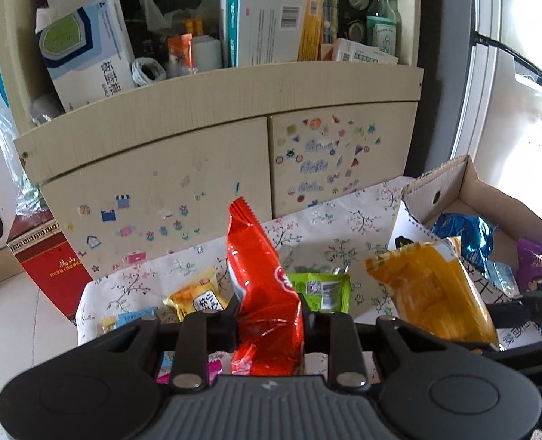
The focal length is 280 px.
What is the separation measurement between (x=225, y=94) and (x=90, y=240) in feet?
0.75

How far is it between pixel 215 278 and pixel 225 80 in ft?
0.70

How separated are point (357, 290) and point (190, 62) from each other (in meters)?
0.30

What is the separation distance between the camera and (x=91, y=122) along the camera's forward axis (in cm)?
21.5

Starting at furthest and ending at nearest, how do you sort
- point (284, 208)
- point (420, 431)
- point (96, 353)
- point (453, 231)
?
point (284, 208)
point (453, 231)
point (96, 353)
point (420, 431)

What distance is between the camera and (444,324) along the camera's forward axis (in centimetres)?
12.9

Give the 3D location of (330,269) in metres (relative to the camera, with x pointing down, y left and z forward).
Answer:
(0.056, -0.067, 0.308)

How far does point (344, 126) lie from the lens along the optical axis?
0.35 metres

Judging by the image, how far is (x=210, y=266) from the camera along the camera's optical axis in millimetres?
328

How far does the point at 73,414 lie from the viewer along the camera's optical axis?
0.123 feet

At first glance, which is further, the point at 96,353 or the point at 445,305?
the point at 445,305

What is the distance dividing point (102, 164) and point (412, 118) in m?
0.44

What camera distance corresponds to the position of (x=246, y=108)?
0.921 ft

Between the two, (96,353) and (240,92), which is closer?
(96,353)

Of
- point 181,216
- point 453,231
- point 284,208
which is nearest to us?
point 453,231

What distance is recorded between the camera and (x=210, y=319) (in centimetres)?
9.5

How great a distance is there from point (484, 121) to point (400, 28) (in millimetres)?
198

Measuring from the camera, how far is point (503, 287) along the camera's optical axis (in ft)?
0.71

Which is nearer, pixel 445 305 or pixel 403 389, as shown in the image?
pixel 403 389

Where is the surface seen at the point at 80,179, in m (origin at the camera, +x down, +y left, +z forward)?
(-0.045, 0.198, 0.238)

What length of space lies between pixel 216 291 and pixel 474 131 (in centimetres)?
46.1

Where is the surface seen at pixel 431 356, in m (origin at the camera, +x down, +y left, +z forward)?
(0.038, -0.045, 0.062)

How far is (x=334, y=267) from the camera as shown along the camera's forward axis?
30.8 centimetres
